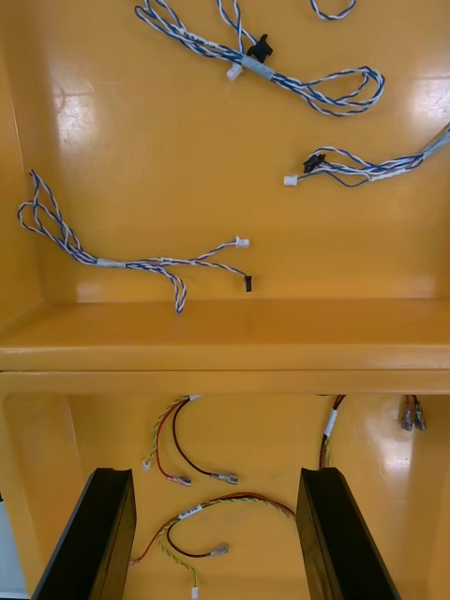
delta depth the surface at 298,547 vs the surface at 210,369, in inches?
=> ~4.6 inches
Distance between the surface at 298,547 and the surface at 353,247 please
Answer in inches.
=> ~10.4 inches
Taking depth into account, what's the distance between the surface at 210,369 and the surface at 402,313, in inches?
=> ~5.1 inches
